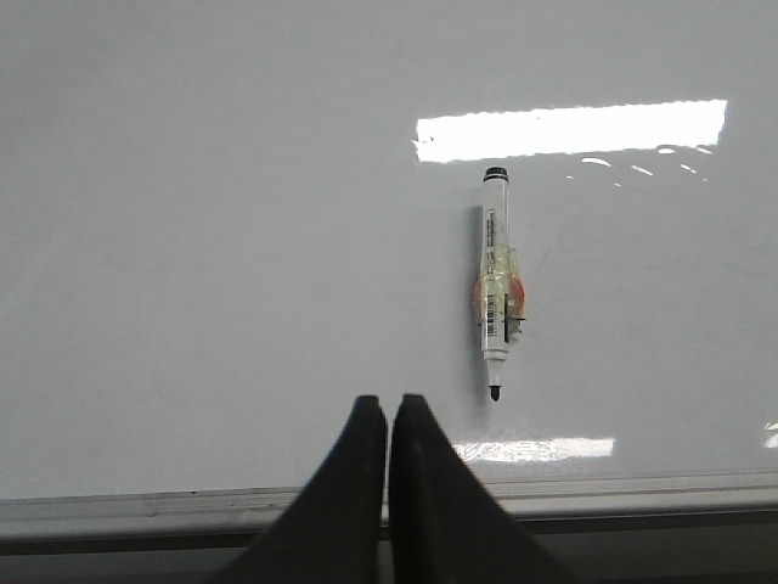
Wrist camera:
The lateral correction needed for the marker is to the right.
